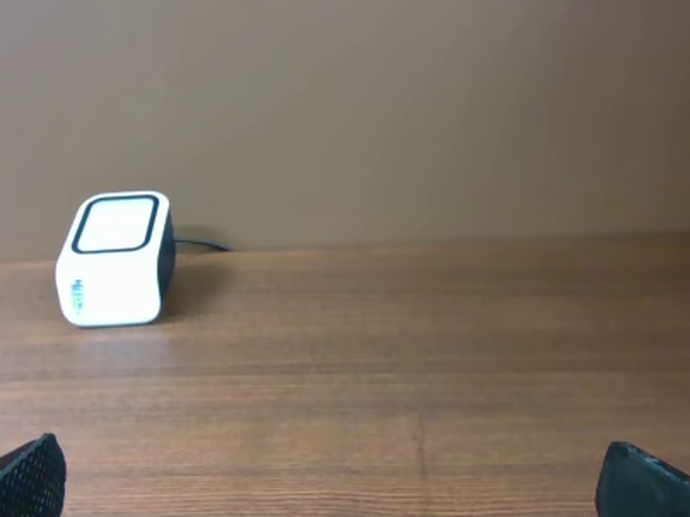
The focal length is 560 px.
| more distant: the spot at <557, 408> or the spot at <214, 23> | The spot at <214, 23>. |
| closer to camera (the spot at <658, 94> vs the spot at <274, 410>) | The spot at <274, 410>. |
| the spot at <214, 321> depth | 50.2 centimeters. |
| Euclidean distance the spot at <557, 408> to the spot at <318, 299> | 23.8 centimeters. |
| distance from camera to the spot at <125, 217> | 52.5 centimeters. |
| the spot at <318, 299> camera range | 53.5 centimeters. |
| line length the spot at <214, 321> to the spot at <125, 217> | 13.5 centimeters. |
